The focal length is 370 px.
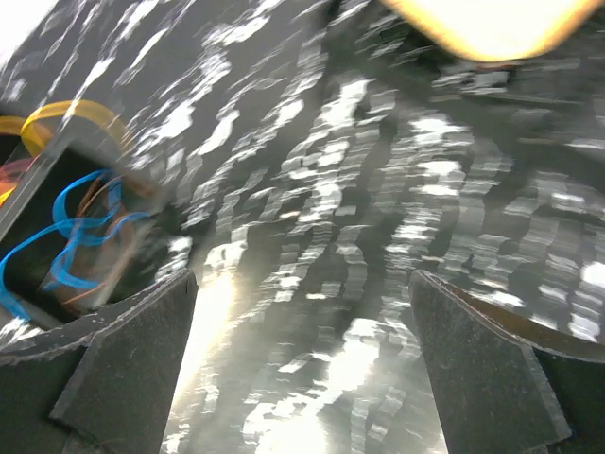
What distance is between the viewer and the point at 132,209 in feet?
1.328

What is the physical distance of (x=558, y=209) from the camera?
1.289 ft

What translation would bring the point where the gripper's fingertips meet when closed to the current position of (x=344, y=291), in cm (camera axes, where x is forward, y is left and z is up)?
(23.1, -4.1, -4.3)

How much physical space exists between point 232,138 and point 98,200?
16.3 centimetres

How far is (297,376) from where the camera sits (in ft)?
1.189

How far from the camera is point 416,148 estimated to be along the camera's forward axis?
1.360 feet

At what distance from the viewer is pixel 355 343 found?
36.8 centimetres

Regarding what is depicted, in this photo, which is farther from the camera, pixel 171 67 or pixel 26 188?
pixel 171 67

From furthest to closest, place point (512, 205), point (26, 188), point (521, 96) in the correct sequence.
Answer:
1. point (521, 96)
2. point (512, 205)
3. point (26, 188)

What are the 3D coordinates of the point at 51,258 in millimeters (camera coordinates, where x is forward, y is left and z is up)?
(387, 269, -29)

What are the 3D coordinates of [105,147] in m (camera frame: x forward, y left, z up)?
(0.428, 0.234, 0.098)

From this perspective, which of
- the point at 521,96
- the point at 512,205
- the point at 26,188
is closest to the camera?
the point at 26,188

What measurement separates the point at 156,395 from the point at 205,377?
27.7 centimetres

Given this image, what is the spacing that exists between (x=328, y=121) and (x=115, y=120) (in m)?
0.252

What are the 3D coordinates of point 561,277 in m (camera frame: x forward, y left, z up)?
(0.376, -0.262, -0.048)

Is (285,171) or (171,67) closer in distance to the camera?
(285,171)

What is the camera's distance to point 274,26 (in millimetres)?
459

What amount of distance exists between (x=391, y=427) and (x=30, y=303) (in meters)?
0.369

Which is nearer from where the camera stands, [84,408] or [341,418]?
[84,408]

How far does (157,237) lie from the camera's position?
39.9cm

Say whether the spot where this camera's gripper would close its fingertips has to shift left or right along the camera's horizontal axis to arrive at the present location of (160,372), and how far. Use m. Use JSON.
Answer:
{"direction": "left", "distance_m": 0.043}

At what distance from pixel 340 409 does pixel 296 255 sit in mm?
156

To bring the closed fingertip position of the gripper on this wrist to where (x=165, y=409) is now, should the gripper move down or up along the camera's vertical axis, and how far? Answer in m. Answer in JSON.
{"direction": "down", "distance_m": 0.038}

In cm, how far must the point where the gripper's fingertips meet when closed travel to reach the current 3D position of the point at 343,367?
24.6

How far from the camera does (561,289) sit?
14.69 inches

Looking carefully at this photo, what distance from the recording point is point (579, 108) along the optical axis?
420 millimetres

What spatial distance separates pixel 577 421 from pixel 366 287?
322 millimetres
